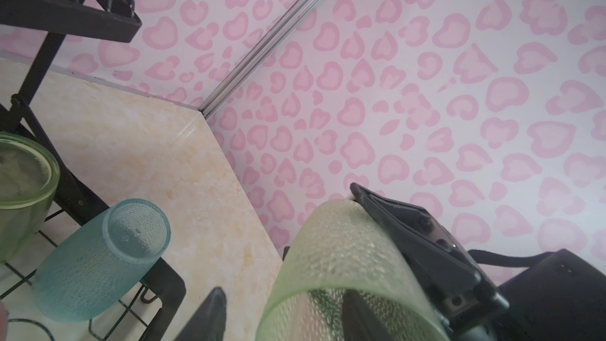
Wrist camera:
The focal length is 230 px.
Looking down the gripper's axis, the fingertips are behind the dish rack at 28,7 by 2.7 in.
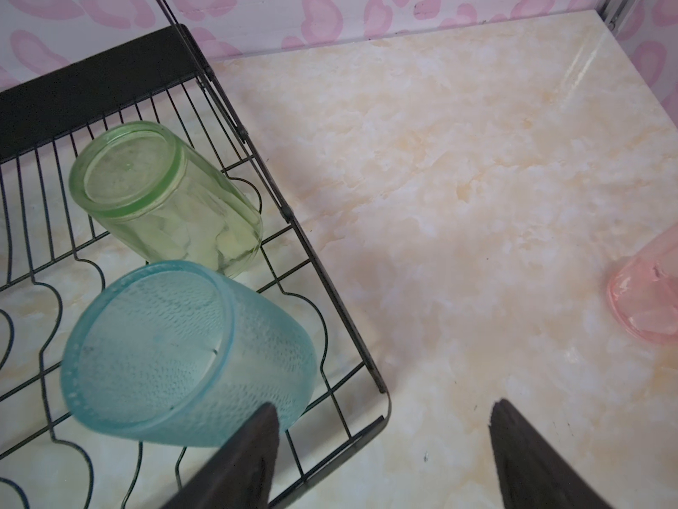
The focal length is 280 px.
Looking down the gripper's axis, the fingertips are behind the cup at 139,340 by 0.7 in.
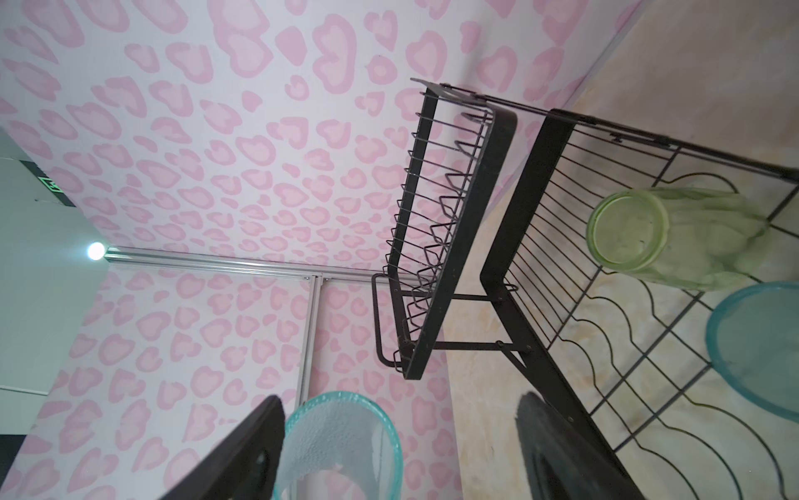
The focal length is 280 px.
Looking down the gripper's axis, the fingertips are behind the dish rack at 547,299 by 11.8 in.
